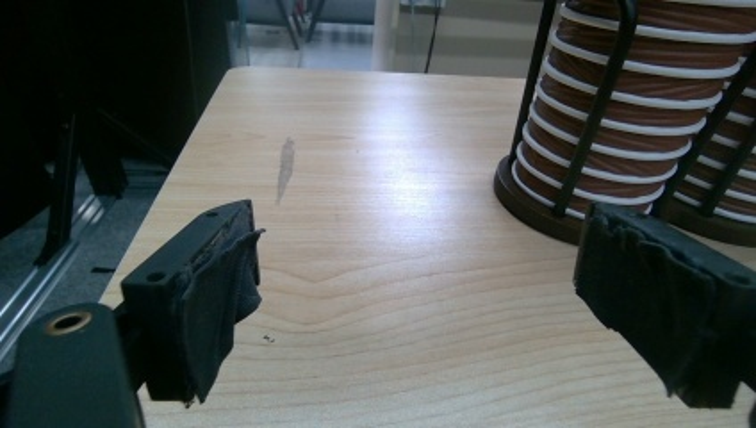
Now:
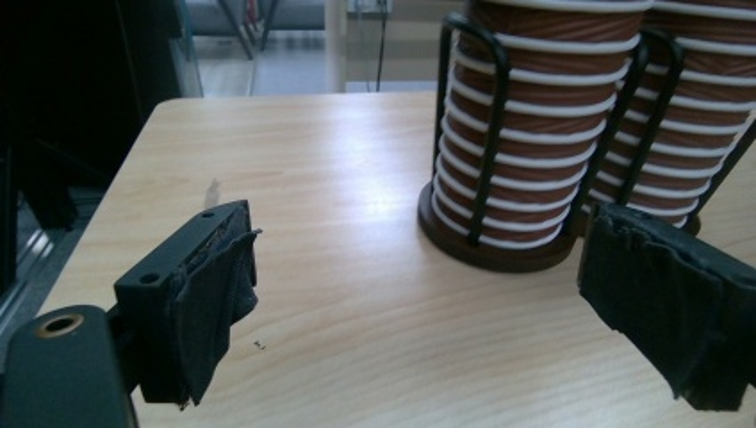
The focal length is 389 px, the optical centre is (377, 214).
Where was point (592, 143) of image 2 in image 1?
[704, 116]
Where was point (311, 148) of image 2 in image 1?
[380, 119]
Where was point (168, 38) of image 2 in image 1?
[225, 20]
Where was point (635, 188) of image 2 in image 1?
[740, 171]
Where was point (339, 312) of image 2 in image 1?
[423, 267]
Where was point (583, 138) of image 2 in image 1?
[700, 106]
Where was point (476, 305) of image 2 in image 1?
[563, 275]
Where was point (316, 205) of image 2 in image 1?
[390, 170]
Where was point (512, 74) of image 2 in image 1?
[638, 28]
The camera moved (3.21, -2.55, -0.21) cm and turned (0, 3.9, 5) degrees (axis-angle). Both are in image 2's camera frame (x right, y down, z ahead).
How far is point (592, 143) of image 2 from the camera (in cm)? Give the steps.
In image 1: (704, 116)
Lens distortion: small
With the camera's turn undone = (704, 116) rotated by (0, -3.9, -5) degrees = (652, 95)
Disparity in x = 652 - 592 = 60 px
Pixels from centre = 652 - 377 = 275 px
Depth = (focal length * move right - pixels from centre * move ahead) / disparity = (389 * 3.21 - 275 * (-0.21)) / 60 = (1248.69 - (-57.75)) / 60 = 1306.44 / 60 = 21.8 cm
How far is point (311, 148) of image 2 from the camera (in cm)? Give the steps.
In image 1: (380, 119)
Lens distortion: small
With the camera's turn undone = (380, 119) rotated by (0, -3.9, -5) degrees = (345, 120)
Disparity in x = 345 - 311 = 34 px
Pixels from centre = 345 - 377 = -32 px
Depth = (focal length * move right - pixels from centre * move ahead) / disparity = (389 * 3.21 - (-32) * (-0.21)) / 34 = (1248.69 - 6.72) / 34 = 1241.97 / 34 = 36.5 cm
